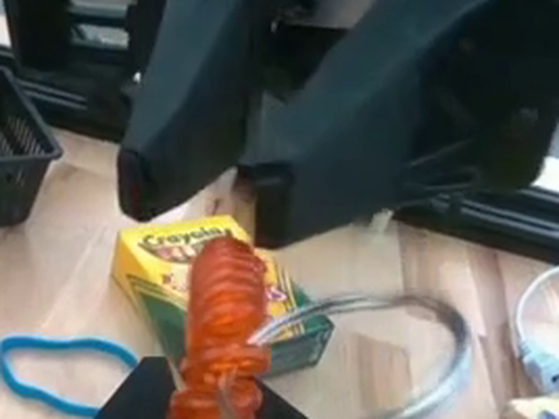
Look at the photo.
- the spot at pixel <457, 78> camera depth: 0.135 m
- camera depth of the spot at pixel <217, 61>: 0.113 m
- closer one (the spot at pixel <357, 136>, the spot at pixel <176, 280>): the spot at pixel <357, 136>
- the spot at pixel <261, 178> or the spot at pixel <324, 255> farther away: the spot at pixel <324, 255>
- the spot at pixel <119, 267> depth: 0.346 m
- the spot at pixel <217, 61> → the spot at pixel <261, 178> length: 0.035 m
